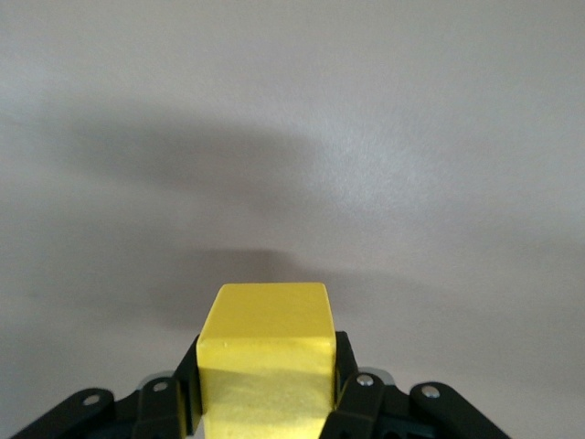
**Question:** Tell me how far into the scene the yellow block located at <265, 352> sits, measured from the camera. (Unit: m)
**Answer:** Around 0.123 meters.

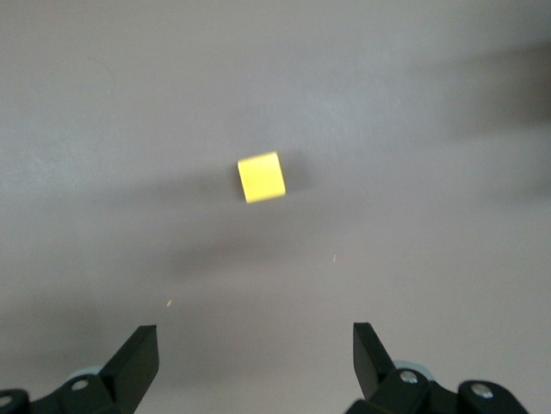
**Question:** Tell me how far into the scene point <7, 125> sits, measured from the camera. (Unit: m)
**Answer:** Around 0.438 meters.

